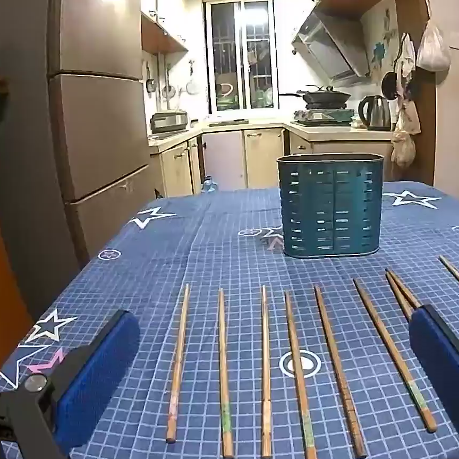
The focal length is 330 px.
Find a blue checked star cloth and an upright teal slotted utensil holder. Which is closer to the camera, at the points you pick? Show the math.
Blue checked star cloth: at (220, 254), depth: about 50.1 cm
Upright teal slotted utensil holder: at (330, 205), depth: about 44.5 cm
Compare the depths: 44.5 < 50.1
Answer: upright teal slotted utensil holder
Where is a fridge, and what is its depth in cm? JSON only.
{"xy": [87, 84], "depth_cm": 76.1}
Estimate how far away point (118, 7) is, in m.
0.85
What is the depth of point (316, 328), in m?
0.32
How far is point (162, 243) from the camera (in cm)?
55.6
